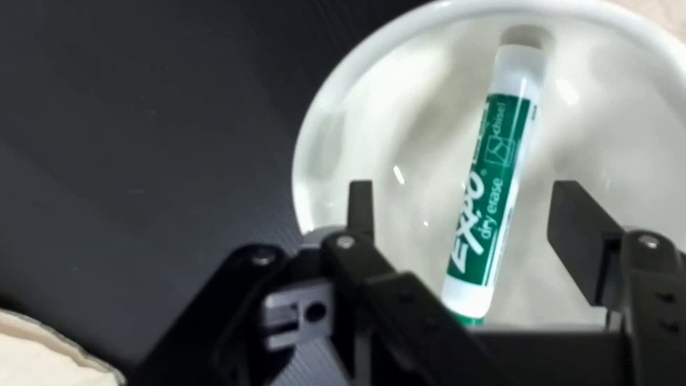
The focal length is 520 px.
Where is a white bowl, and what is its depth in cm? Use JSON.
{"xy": [638, 129], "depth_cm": 17.6}
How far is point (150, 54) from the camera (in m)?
0.212
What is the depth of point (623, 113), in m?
0.178
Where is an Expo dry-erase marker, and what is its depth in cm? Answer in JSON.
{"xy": [495, 179], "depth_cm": 16.6}
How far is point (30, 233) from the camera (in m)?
0.267
